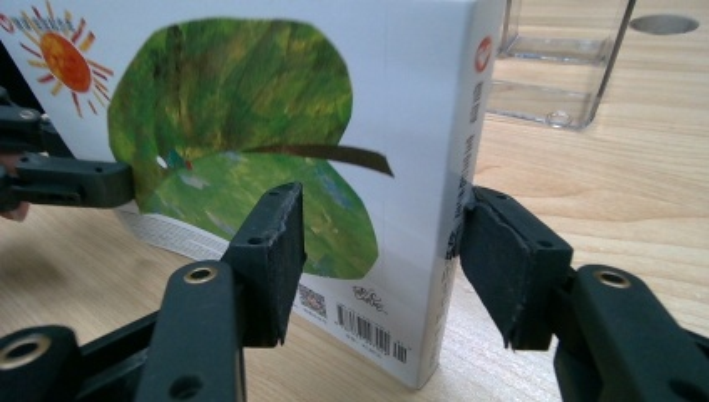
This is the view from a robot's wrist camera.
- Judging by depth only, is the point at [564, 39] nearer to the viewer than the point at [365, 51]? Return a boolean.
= false
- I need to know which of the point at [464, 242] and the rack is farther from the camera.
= rack
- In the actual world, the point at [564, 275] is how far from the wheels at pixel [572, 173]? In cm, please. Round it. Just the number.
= not in frame
